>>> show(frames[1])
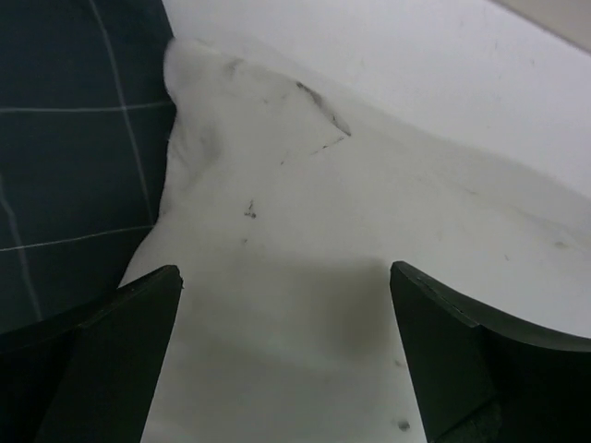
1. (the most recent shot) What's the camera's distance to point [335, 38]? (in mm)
It's roughly 318 mm from the lens.
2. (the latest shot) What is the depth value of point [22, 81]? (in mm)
Looks like 246 mm.
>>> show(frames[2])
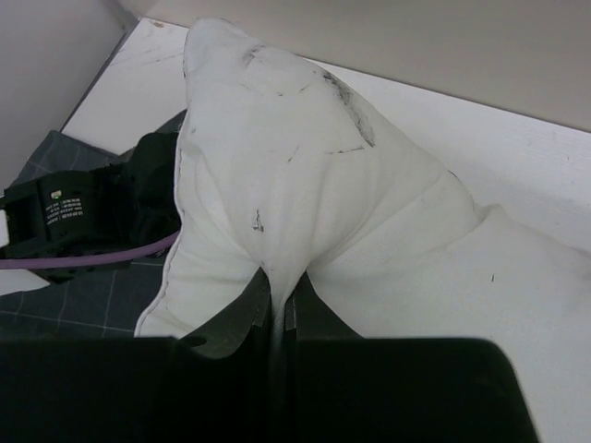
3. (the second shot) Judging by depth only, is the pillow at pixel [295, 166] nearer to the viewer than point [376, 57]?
yes
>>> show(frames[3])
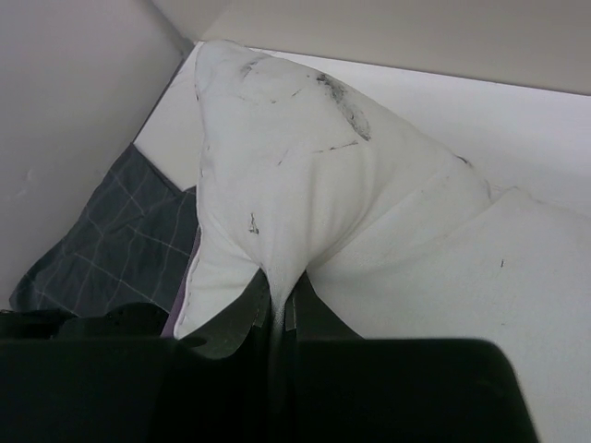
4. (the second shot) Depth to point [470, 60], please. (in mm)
Roughly 413 mm from the viewpoint.
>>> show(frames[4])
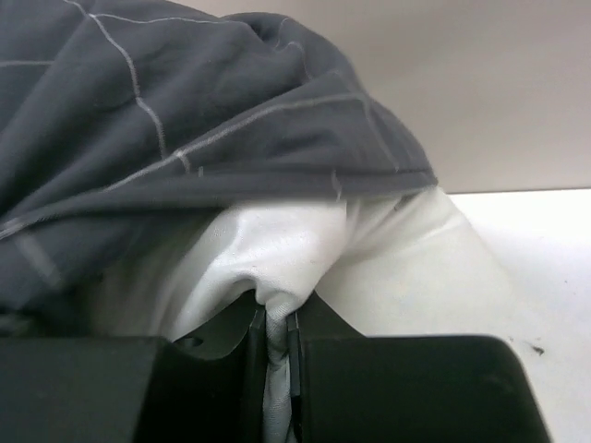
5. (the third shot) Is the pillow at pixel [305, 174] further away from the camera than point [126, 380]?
yes
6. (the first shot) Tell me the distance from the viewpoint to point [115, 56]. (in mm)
267 mm, roughly.
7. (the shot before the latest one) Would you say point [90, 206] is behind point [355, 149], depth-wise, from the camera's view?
yes
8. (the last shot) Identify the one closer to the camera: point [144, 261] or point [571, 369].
Point [144, 261], it seems.
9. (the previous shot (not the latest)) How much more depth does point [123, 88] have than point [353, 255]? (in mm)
Point [123, 88] is farther by 665 mm.
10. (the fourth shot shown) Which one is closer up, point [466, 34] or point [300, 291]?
Closer: point [300, 291]
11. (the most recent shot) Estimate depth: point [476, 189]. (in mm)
The camera is 543 mm from point [476, 189].
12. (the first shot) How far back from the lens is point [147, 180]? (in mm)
Looks like 278 mm.
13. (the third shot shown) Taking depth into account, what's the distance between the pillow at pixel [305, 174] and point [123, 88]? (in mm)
Best guess: 854 mm.
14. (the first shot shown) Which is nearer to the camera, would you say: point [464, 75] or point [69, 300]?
Pretty sure it's point [69, 300].
